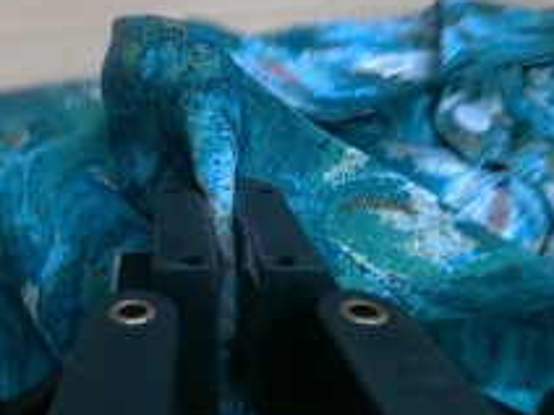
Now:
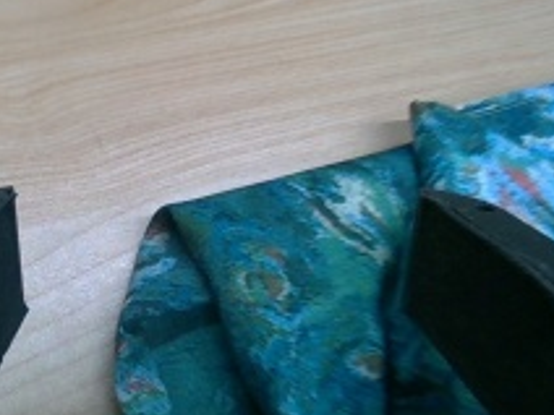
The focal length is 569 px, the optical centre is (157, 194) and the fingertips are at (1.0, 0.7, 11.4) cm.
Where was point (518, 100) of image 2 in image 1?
[299, 25]
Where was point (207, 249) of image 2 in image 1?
out of view
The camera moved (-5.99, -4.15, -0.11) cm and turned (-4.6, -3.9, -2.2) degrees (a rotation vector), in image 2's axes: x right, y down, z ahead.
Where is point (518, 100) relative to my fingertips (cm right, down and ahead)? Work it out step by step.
In image 1: (299, 25)
Lens distortion: small
Without the rotation = (299, 25) rotated by (4.6, 3.9, 2.2) degrees = (353, -23)
Disparity in x = 353 - 518 = -165 px
Pixels from centre = 353 - 157 = 196 px
Depth = (focal length × move right - pixels from centre × move ahead) / disparity = (569 × (-5.99) - 196 × (-0.11)) / (-165) = (-3408.31 - (-21.56)) / (-165) = -3386.75 / (-165) = 20.5 cm
Right of the camera = (x - centre x) × depth / focal length = (518 - 157) × 20.5 / 569 = 13.0 cm
Down from the camera = (y - centre y) × depth / focal length = (100 - 194) × 20.5 / 569 = -3.4 cm
From the fingertips = (right, down, depth) - fingertips = (13.0, -3.4, 20.5) - (1.0, 0.7, 11.4) = (12.0, -4.1, 9.1) cm
Would the fingertips close on that exact spot? no
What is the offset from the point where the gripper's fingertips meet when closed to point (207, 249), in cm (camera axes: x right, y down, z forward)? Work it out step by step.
In image 1: out of view, so can't triangulate
Estimated depth ≈ 14.9 cm
Right of the camera = (x - centre x) × depth / focal length = (207 - 157) × 14.9 / 569 = 1.3 cm
Down from the camera = (y - centre y) × depth / focal length = (249 - 194) × 14.9 / 569 = 1.4 cm
From the fingertips = (right, down, depth) - fingertips = (1.3, 1.4, 14.9) - (1.0, 0.7, 11.4) = (0.3, 0.7, 3.5) cm
Would the fingertips close on that exact spot? no
